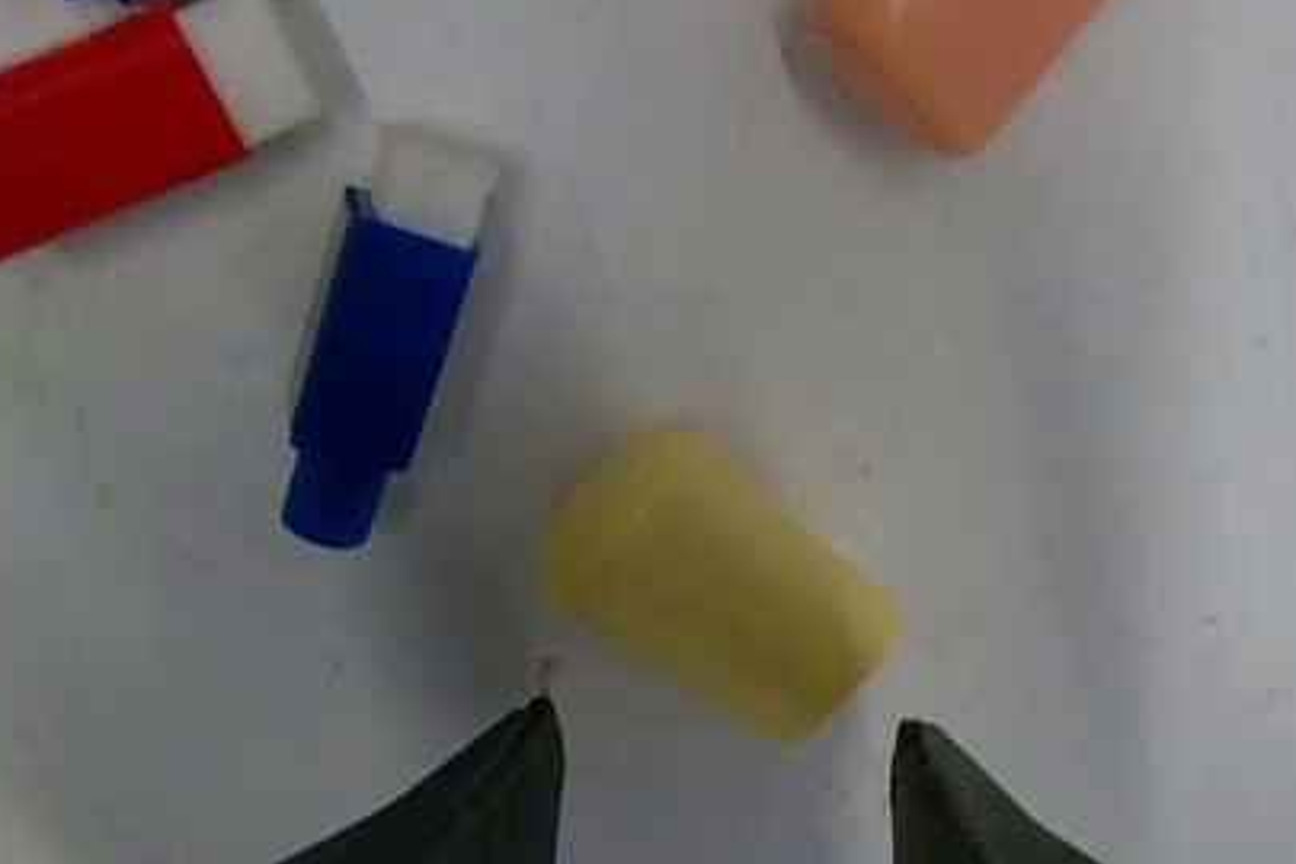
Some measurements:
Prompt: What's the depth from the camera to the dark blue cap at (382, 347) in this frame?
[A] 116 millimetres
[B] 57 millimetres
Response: [A] 116 millimetres

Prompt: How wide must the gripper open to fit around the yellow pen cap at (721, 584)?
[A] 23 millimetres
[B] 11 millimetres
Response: [A] 23 millimetres

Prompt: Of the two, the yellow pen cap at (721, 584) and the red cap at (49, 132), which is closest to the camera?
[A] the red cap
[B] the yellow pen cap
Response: [A] the red cap

